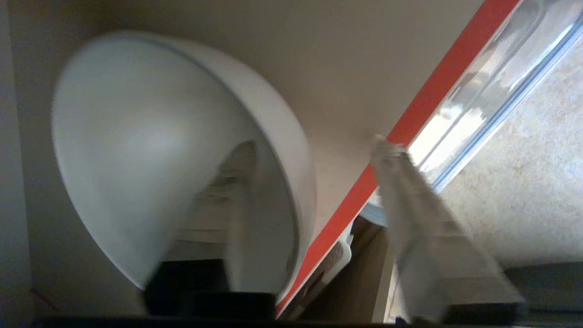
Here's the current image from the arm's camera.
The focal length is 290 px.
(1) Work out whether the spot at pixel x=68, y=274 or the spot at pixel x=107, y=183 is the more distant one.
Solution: the spot at pixel x=68, y=274
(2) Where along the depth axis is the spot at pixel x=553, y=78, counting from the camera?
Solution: 472 mm
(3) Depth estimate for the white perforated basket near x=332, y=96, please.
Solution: white perforated basket not found
